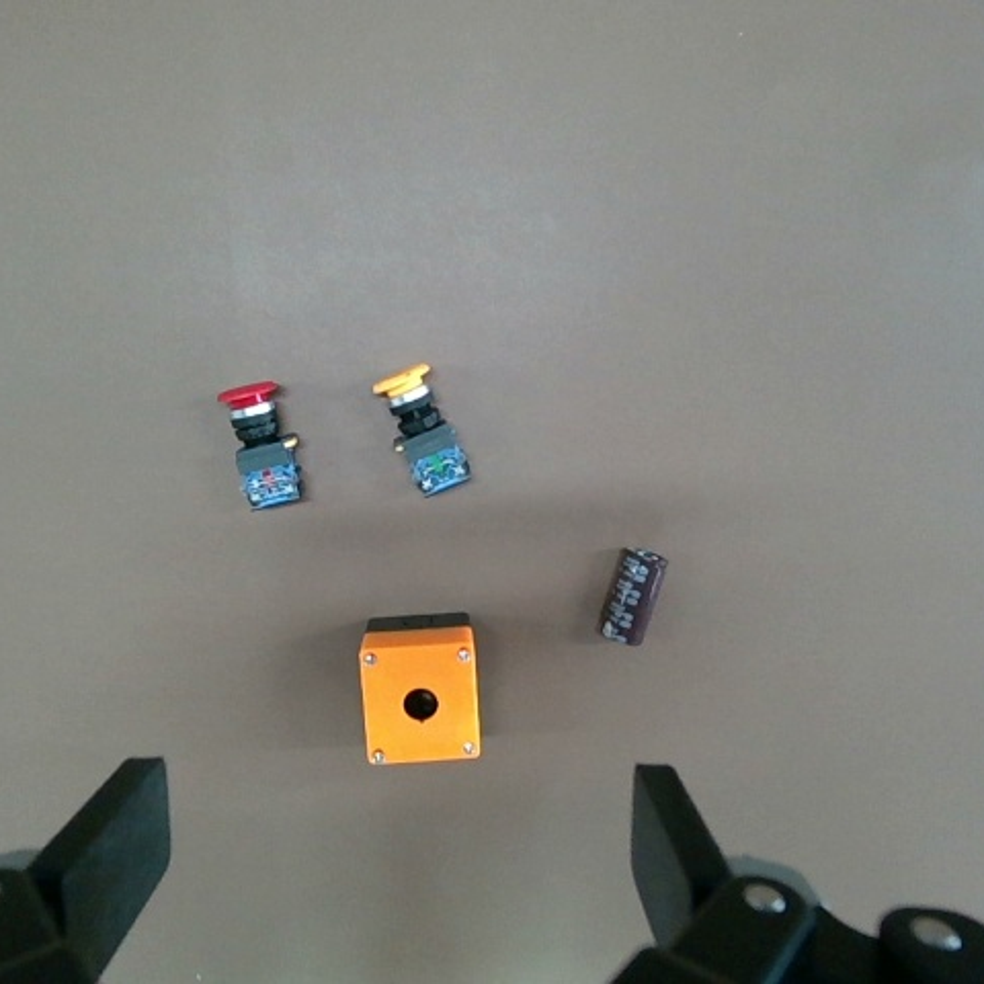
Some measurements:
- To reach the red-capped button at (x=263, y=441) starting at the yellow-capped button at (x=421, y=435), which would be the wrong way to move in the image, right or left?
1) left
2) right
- 2) right
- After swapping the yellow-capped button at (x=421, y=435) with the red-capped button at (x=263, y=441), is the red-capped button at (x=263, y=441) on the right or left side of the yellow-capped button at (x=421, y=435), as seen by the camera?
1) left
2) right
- 2) right
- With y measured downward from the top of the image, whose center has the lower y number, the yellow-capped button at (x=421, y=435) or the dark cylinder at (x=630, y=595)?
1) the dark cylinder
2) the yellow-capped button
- 2) the yellow-capped button
